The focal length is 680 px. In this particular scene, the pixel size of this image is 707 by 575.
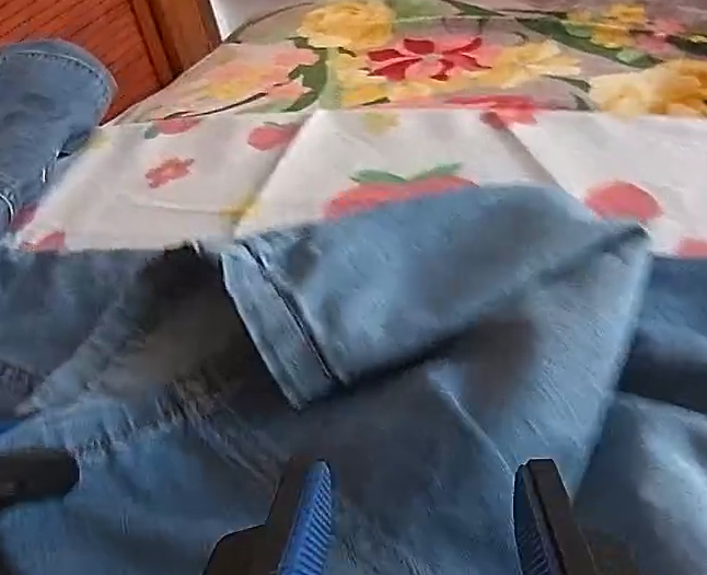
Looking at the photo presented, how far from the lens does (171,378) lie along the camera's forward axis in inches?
8.96

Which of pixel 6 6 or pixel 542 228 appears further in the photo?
pixel 6 6

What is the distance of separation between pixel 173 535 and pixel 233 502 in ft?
0.066

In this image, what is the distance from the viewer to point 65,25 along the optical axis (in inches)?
42.67

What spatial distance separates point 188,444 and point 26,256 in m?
0.162

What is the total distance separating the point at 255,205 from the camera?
0.348 meters

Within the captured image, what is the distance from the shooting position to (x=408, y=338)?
0.650ft

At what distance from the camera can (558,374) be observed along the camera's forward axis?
17.6cm

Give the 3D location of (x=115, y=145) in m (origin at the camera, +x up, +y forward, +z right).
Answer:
(0.102, 0.461, -0.173)

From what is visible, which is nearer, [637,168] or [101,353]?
[101,353]

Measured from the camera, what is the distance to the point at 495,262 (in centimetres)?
21.8

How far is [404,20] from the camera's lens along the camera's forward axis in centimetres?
122.2

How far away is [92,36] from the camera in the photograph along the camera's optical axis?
1.151 metres

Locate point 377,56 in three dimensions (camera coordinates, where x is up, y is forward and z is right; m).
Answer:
(0.404, 1.140, 0.035)

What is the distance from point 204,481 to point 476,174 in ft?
0.662

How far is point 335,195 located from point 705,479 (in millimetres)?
227

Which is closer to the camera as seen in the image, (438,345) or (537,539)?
(537,539)
